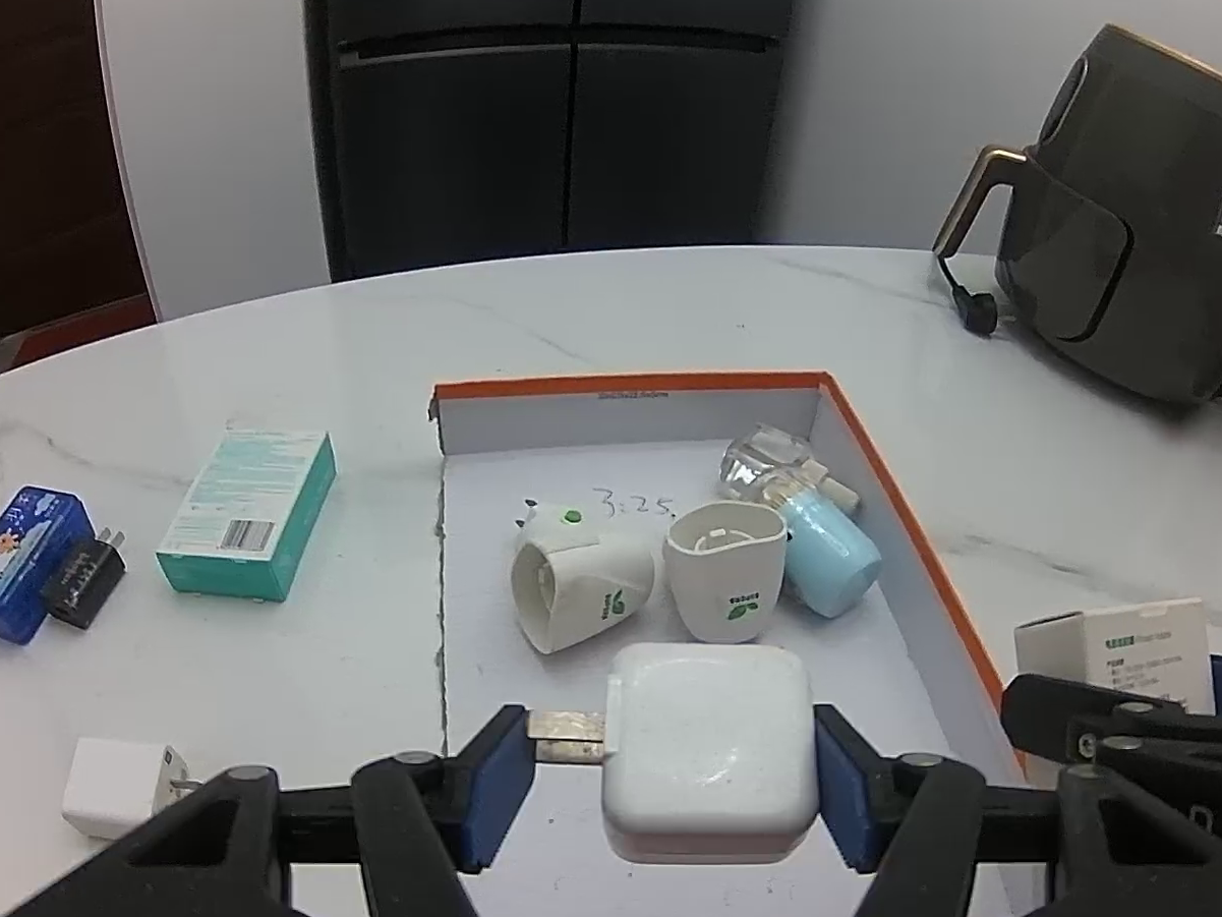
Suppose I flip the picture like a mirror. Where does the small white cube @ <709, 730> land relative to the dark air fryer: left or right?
Right
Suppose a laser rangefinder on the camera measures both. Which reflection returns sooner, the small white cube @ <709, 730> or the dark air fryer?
The small white cube
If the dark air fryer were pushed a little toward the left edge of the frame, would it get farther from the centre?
No
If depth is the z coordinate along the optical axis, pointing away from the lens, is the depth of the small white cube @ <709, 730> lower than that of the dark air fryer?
Yes
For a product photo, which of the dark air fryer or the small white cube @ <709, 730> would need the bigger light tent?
The dark air fryer
